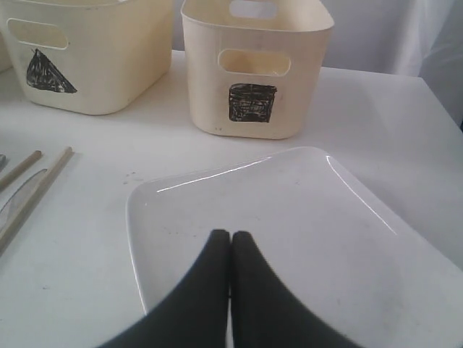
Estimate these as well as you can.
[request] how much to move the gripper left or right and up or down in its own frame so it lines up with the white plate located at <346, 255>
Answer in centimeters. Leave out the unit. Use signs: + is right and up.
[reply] (+10.5, -11.9)
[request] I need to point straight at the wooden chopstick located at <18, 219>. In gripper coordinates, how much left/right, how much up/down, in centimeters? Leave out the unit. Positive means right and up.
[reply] (-19.4, -9.6)
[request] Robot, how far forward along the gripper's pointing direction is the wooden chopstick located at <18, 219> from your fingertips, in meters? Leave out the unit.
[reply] 0.195
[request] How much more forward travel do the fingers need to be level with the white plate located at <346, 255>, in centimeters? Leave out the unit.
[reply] 16.7
